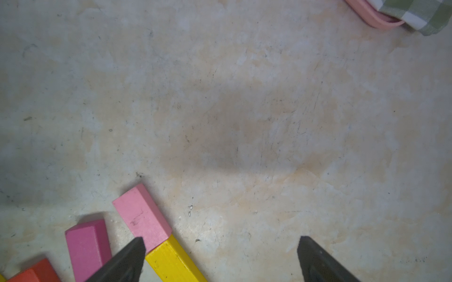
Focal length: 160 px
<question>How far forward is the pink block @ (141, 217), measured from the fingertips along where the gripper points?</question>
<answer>4.7 cm</answer>
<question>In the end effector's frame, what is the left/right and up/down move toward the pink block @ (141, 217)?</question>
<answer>8.1 cm to the left, 3.9 cm down</answer>
